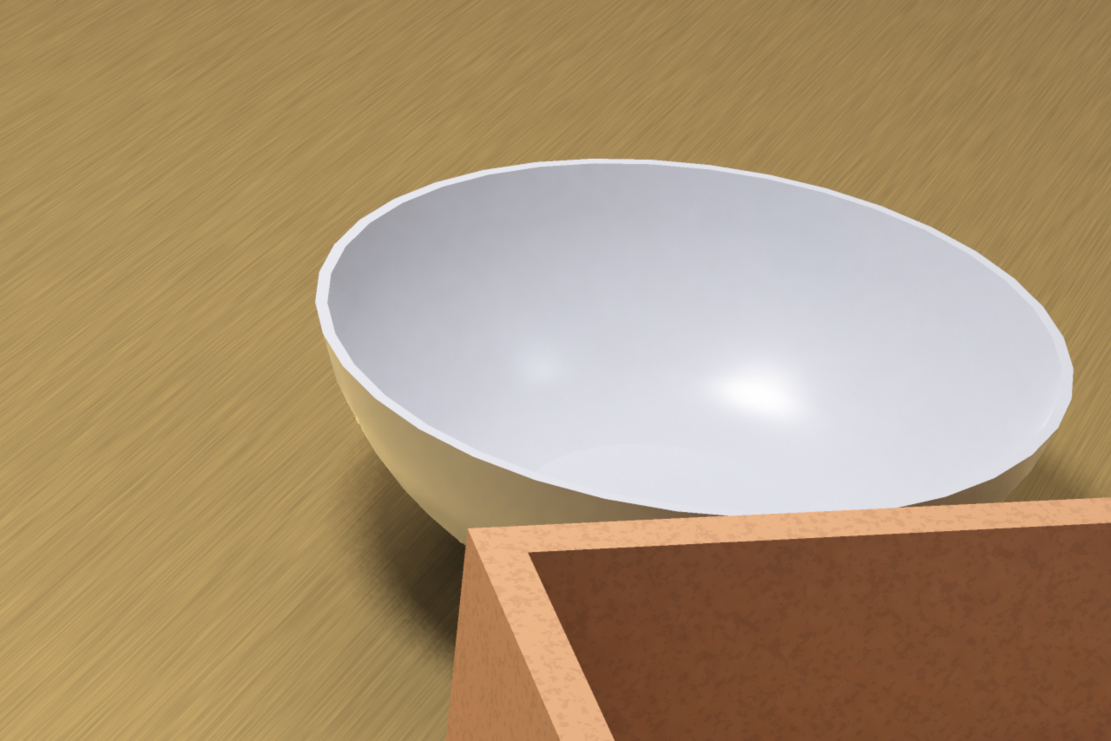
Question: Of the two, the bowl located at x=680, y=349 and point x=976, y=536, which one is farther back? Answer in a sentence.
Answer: From the camera's viewpoint, the farther of the bowl located at x=680, y=349 and point x=976, y=536 is the bowl located at x=680, y=349.

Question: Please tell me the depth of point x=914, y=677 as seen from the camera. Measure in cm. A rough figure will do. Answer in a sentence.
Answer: The distance from the camera to point x=914, y=677 is 72cm.

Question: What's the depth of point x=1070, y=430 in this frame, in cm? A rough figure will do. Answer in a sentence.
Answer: The distance between the camera and point x=1070, y=430 comes out to 91cm.

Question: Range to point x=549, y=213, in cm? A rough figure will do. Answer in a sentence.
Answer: The estimated depth of point x=549, y=213 from the camera is 89cm.

